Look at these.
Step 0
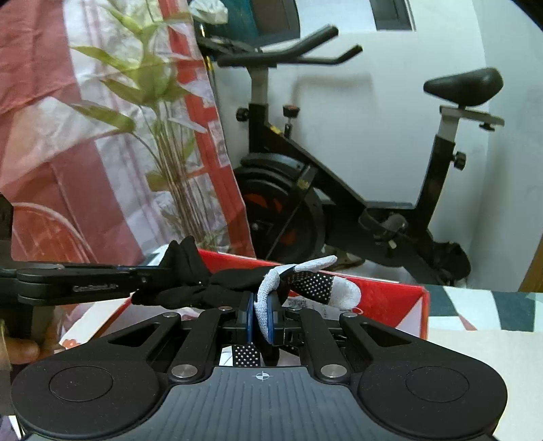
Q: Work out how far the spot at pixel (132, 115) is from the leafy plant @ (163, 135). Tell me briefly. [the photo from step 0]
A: It comes to 10.1 cm.
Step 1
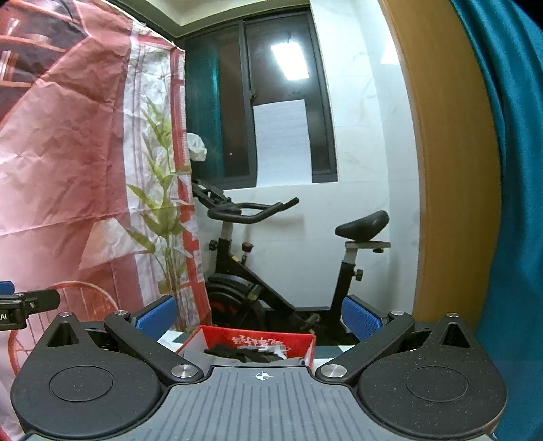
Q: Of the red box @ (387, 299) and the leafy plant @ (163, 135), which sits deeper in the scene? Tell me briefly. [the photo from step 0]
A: It's the leafy plant.
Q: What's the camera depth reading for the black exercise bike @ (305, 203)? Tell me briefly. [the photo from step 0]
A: It's roughly 83.5 cm from the lens.
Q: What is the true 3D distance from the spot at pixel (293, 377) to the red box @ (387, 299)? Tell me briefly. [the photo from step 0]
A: About 19.8 cm, straight-line.
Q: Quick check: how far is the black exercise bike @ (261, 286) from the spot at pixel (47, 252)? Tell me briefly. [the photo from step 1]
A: Around 93.2 cm, point to point.
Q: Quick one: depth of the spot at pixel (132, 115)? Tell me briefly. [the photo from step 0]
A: 47.2 cm from the camera.
